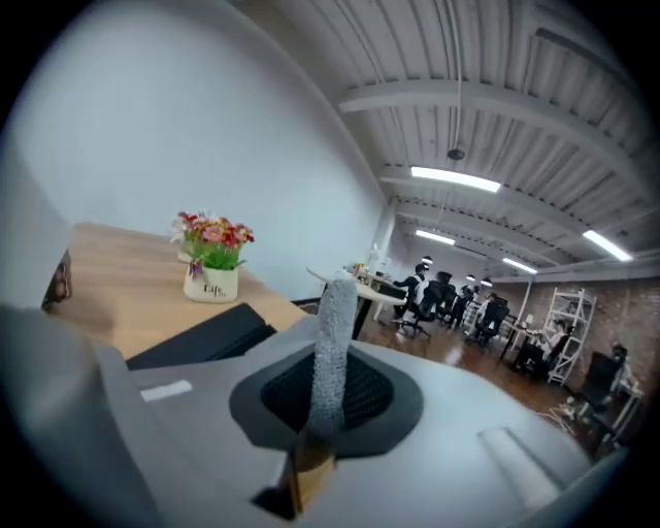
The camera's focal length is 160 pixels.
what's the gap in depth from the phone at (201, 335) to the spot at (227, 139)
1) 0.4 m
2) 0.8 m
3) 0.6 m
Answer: 2
